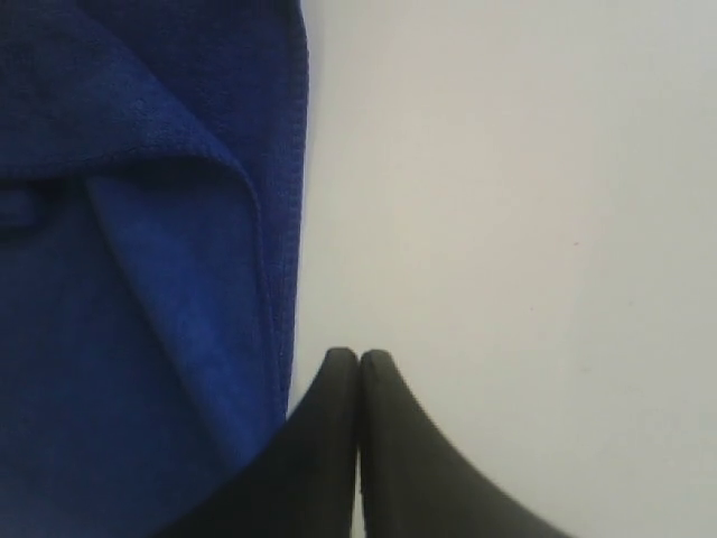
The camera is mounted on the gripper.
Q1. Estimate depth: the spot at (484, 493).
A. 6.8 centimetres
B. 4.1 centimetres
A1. A. 6.8 centimetres

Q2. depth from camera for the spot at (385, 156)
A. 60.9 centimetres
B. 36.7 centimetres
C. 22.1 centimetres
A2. C. 22.1 centimetres

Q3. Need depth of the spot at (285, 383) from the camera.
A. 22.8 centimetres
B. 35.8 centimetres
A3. A. 22.8 centimetres

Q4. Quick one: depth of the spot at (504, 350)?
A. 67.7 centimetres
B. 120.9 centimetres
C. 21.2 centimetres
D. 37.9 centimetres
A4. C. 21.2 centimetres

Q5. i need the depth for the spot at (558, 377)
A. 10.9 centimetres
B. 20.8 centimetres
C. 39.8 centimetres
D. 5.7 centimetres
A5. B. 20.8 centimetres

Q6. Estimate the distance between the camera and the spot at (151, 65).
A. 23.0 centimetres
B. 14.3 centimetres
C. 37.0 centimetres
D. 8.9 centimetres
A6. A. 23.0 centimetres

